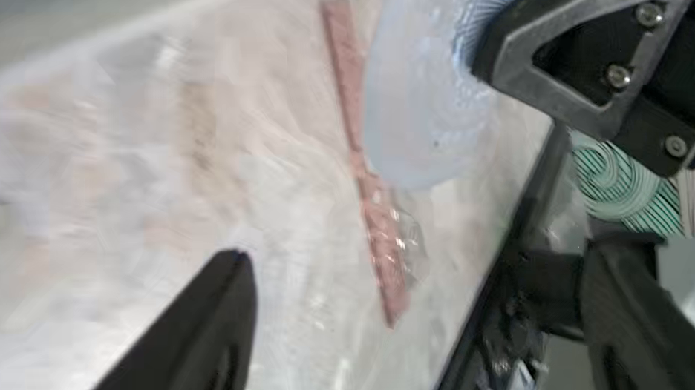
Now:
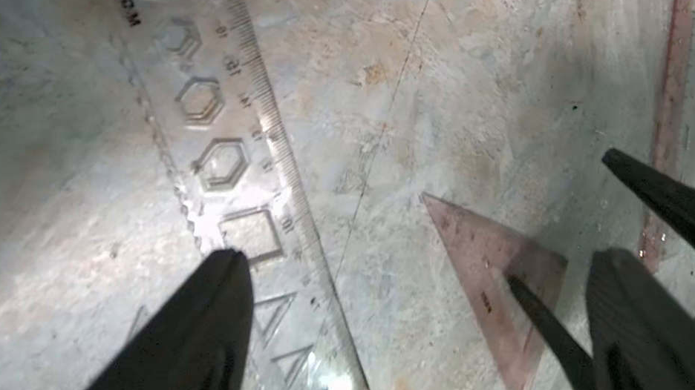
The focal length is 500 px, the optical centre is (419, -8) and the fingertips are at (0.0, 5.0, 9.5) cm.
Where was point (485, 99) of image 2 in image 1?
[80, 349]
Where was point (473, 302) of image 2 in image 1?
out of view
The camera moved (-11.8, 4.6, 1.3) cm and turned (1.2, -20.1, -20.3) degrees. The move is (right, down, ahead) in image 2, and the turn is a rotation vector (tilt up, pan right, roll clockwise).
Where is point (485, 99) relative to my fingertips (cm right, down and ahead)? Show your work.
In image 1: (80, 349)
Lens distortion: small
Corrected for the turn = (80, 349) rotated by (-1.2, 20.1, 20.3) degrees = (207, 210)
Parallax in x = 207 - 485 = -278 px
Pixels from centre = 207 - 419 = -212 px
Depth = (focal length · move right - pixels from centre · move ahead) / parallax = (500 · (-11.8) - (-212) · 1.3) / (-278) = (-5900 - (-275.6)) / (-278) = -5624.4 / (-278) = 20.2 cm
Right of the camera ≈ 2.7 cm
Down from the camera ≈ 4.1 cm
Offset = (right, down, depth) - fingertips = (2.7, 4.1, 20.2) - (0.0, 5.0, 9.5) = (2.7, -0.9, 10.7) cm
Between the fingers? no
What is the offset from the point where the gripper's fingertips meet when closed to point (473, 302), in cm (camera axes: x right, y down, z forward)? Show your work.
In image 1: out of view, so can't triangulate
Depth ≈ 21.3 cm
Right of the camera ≈ 2.3 cm
Down from the camera ≈ 12.4 cm
Offset = (right, down, depth) - fingertips = (2.3, 12.4, 21.3) - (0.0, 5.0, 9.5) = (2.3, 7.4, 11.8) cm
Between the fingers? no
